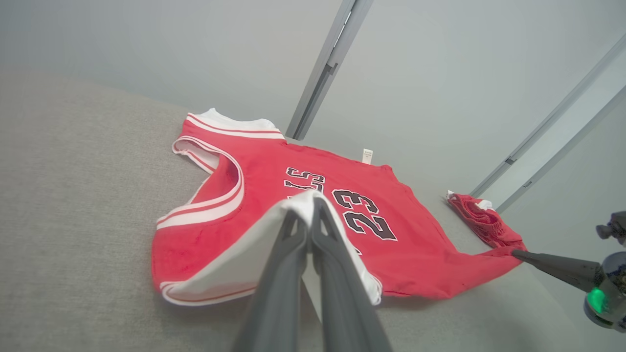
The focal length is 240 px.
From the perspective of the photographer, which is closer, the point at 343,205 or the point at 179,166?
the point at 179,166

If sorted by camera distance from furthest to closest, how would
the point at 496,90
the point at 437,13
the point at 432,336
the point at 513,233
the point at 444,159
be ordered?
the point at 444,159 → the point at 496,90 → the point at 437,13 → the point at 513,233 → the point at 432,336

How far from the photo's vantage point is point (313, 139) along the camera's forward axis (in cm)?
81.2

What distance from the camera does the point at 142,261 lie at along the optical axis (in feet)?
0.560

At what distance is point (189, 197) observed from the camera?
231 millimetres

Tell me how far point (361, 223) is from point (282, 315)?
0.894 feet

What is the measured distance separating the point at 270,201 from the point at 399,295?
17.1cm

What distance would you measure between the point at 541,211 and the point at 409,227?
1035 mm

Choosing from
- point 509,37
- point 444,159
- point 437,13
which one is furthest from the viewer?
point 444,159

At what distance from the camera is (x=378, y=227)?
1.093ft

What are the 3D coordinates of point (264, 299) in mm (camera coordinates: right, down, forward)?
(-13, 29, 61)

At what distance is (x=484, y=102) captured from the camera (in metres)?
0.857

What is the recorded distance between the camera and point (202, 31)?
55.1 centimetres

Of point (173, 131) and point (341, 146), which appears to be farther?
point (341, 146)

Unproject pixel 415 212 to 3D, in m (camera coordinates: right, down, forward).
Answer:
(0.179, 0.045, 0.419)

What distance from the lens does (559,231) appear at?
0.932 metres

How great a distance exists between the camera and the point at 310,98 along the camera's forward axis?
730 millimetres

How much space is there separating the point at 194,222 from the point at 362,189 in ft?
0.886

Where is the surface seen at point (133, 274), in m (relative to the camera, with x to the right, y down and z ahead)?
(-0.126, 0.061, 0.163)

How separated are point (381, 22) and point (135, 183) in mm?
701

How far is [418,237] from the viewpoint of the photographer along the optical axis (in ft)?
1.140

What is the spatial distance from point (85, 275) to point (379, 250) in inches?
10.73
